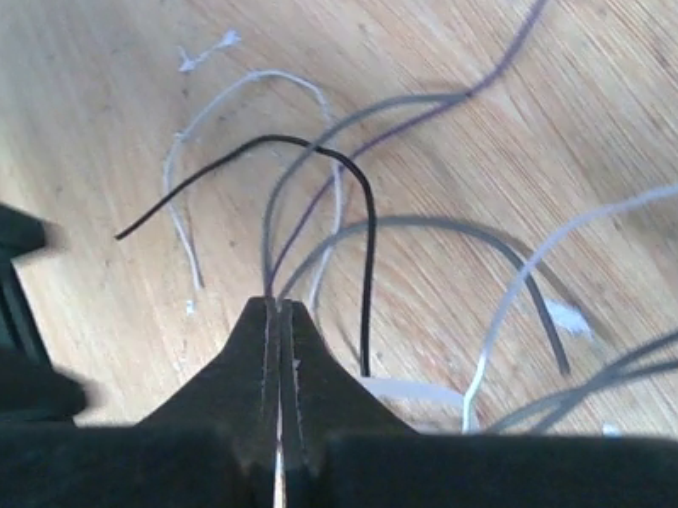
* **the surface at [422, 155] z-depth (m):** 0.23
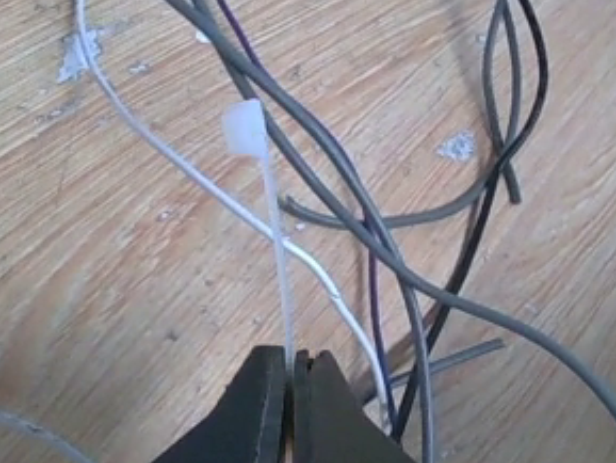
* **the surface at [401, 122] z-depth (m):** 0.24
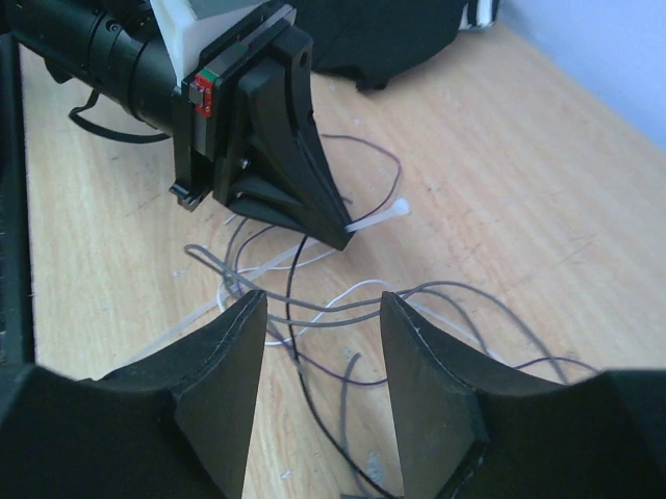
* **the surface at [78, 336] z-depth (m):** 0.26
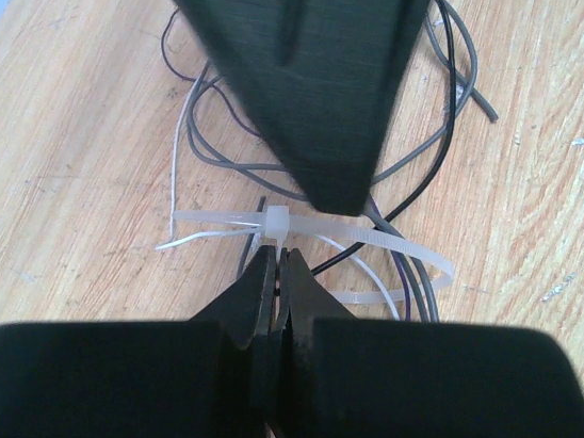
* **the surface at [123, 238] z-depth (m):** 0.26
